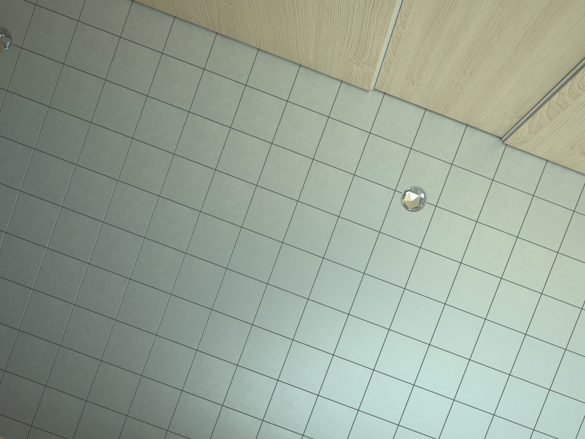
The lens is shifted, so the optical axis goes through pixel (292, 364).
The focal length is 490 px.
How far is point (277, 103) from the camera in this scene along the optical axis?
354 cm

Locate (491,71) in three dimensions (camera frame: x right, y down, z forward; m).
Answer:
(1.19, -1.75, 2.91)

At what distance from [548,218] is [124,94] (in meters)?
3.24

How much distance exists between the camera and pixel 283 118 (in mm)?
3547

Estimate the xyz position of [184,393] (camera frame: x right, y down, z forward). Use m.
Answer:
(-0.81, 0.21, 3.64)

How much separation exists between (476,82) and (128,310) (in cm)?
280

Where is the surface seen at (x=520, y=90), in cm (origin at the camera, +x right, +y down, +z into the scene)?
(140, -168, 298)

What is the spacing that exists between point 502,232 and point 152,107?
2725 mm

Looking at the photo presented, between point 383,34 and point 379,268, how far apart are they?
145 centimetres

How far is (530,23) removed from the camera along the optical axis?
2458mm

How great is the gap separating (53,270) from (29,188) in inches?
24.5

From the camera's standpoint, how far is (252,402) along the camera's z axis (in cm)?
364

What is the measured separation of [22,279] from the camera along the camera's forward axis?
3.59 metres

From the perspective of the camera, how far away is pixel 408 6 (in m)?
2.64

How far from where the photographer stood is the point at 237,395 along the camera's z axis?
11.9 feet

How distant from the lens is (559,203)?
3581 mm

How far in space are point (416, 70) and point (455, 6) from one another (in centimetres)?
63

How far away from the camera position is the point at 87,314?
3609mm
